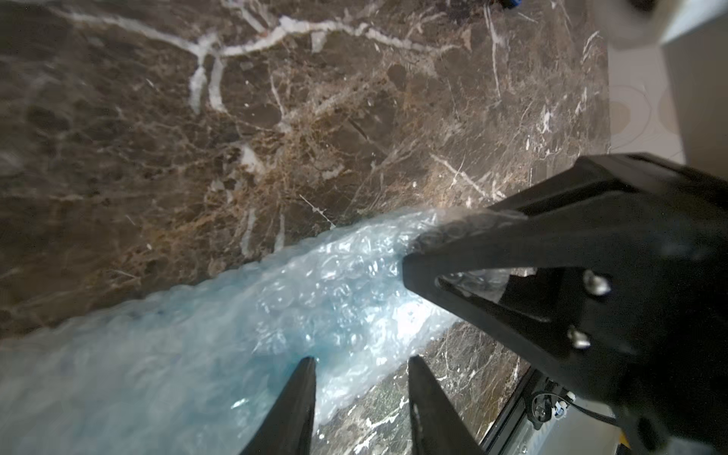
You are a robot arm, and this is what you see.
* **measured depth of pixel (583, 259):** 3.0 in
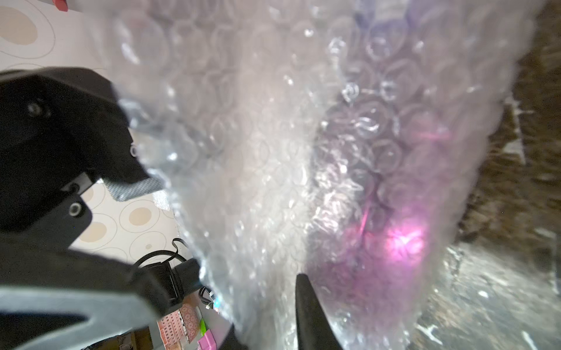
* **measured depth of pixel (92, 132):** 4.0 in
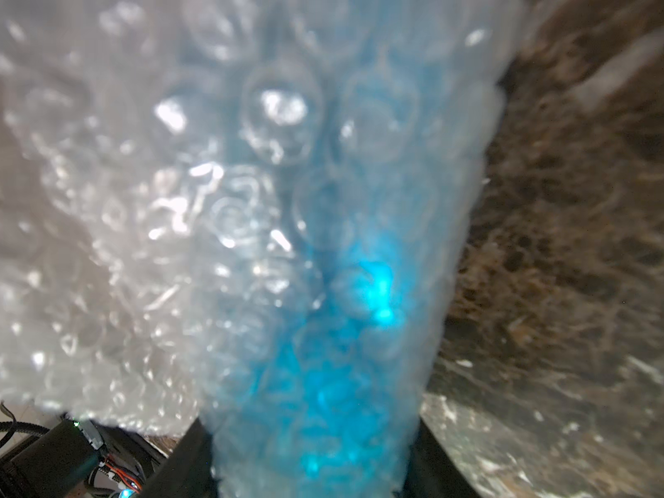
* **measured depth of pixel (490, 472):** 4.1 in
